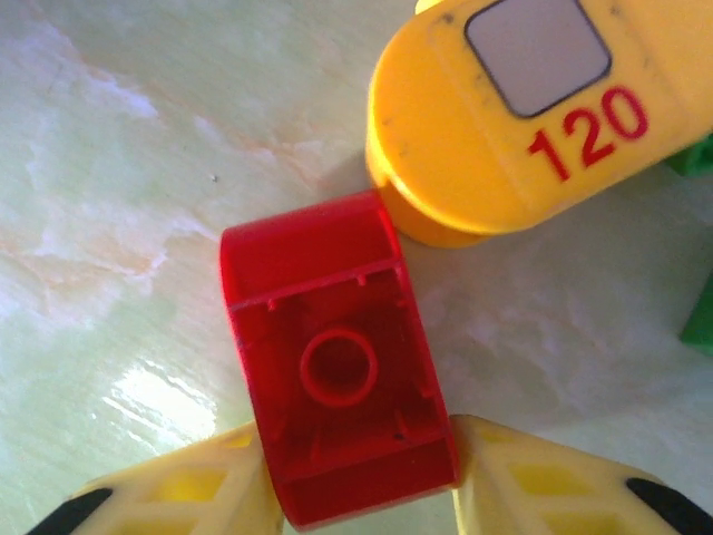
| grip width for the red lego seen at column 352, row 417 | 1.2 inches. |
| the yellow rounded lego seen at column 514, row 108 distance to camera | 2.6 inches. |
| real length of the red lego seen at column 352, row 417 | 2.2 inches. |
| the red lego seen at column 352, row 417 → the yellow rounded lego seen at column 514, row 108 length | 2.3 inches. |
